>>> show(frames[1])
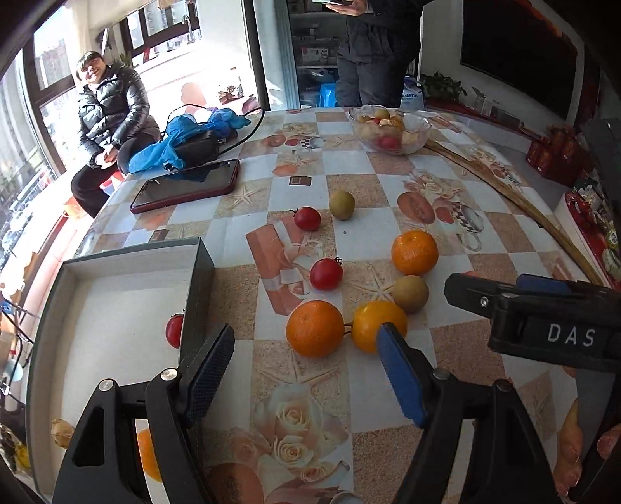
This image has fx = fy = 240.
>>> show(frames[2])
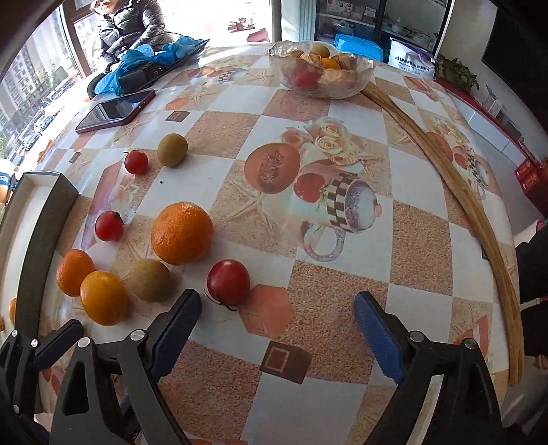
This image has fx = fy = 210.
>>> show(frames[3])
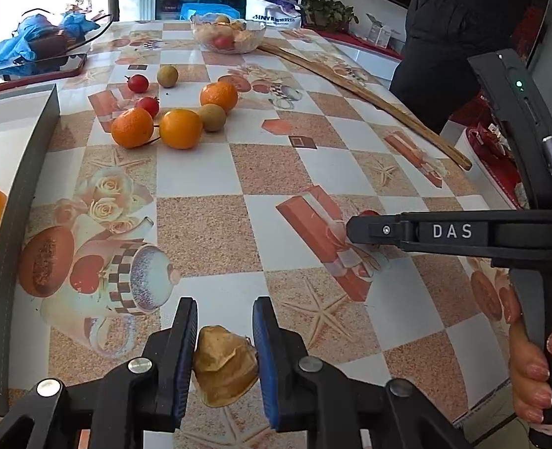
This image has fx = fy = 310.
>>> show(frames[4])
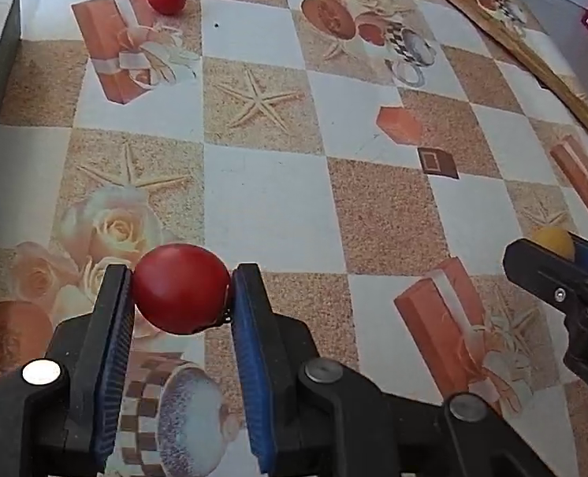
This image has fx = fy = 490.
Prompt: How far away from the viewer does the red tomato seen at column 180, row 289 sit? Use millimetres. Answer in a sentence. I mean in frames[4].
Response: The camera depth at the red tomato seen at column 180, row 289 is 107 mm.

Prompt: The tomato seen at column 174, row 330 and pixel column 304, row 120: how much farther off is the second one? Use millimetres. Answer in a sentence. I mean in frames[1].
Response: The depth of pixel column 304, row 120 exceeds that of the tomato seen at column 174, row 330 by 257 mm.

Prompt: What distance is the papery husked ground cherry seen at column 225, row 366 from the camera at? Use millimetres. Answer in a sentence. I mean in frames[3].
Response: The camera depth at the papery husked ground cherry seen at column 225, row 366 is 90 mm.

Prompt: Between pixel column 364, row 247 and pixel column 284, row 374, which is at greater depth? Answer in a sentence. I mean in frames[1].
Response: Of pixel column 364, row 247 and pixel column 284, row 374, the camera is farther from pixel column 364, row 247.

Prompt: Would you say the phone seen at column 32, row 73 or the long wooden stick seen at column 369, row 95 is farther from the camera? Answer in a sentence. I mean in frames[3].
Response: Measured from the camera, the farther of the phone seen at column 32, row 73 and the long wooden stick seen at column 369, row 95 is the long wooden stick.

